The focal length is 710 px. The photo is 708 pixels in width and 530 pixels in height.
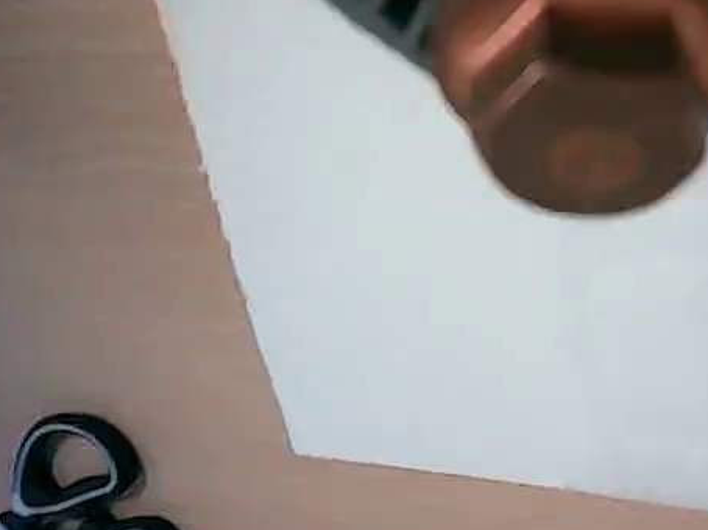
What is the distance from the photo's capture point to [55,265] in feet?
0.876

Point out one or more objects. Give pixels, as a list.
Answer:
- copper bolt (585, 70)

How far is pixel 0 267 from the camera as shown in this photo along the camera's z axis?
268mm

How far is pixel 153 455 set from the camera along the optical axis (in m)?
0.270

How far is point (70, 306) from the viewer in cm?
26.8

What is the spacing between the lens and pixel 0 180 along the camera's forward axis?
0.267 meters

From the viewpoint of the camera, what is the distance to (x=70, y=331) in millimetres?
268

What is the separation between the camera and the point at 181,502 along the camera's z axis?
0.897 ft
